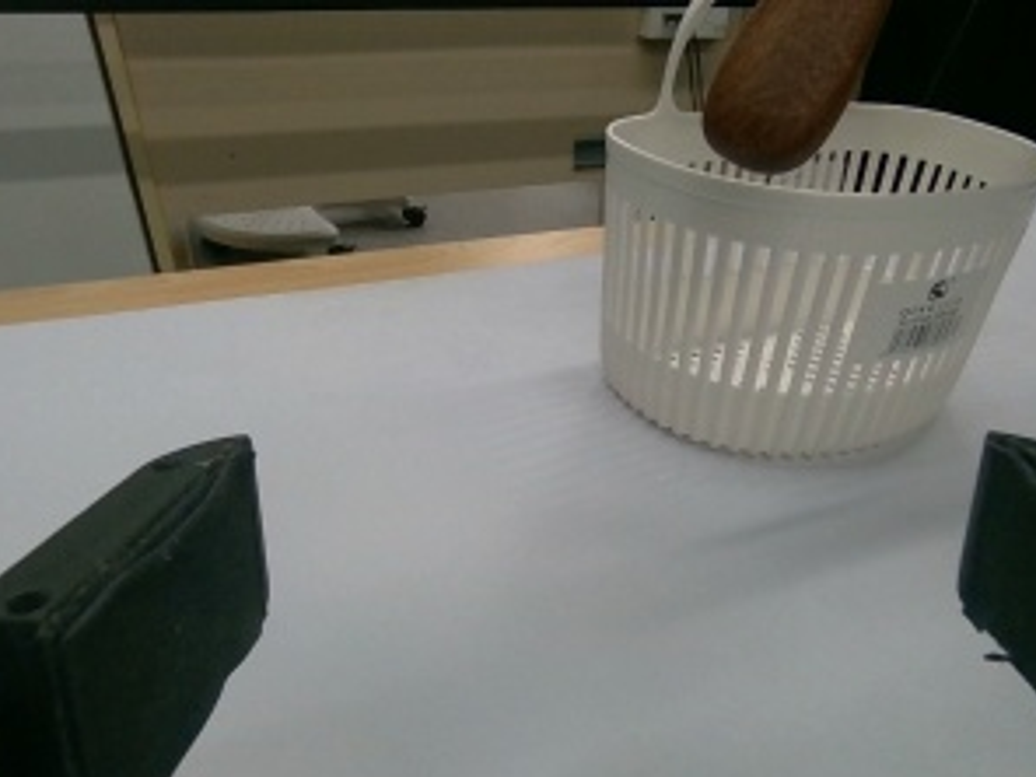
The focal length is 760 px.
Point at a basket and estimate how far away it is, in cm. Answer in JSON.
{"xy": [799, 285], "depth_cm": 23.8}
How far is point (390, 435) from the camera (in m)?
0.29
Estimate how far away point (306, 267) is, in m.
0.47
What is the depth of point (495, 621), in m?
0.21
